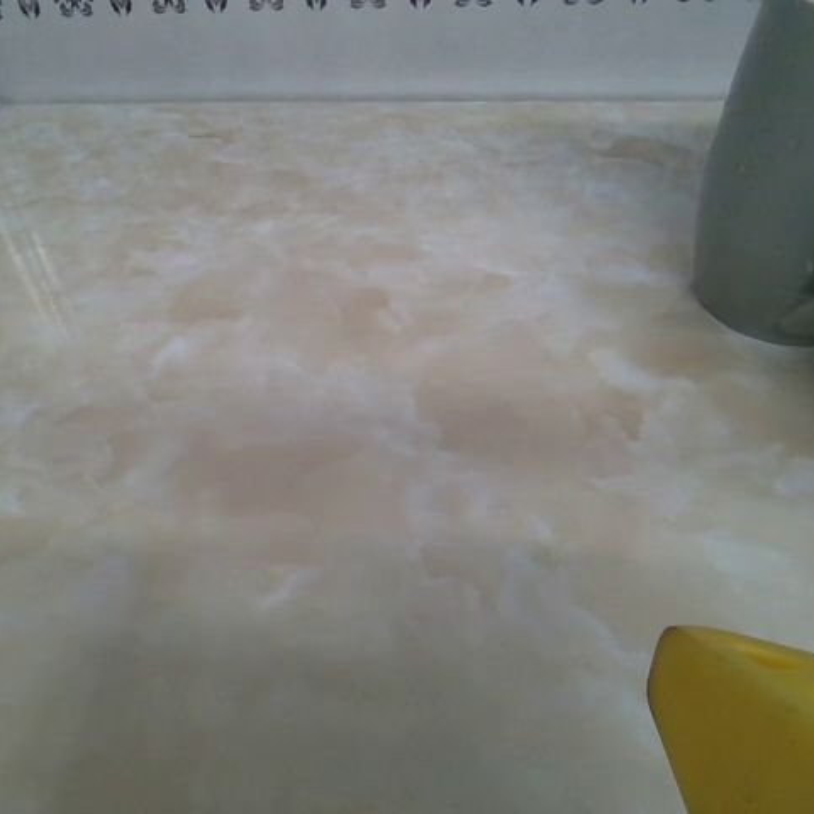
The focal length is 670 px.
- Point to the pale mug.
= 782,170
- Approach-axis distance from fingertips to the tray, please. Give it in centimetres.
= Not found.
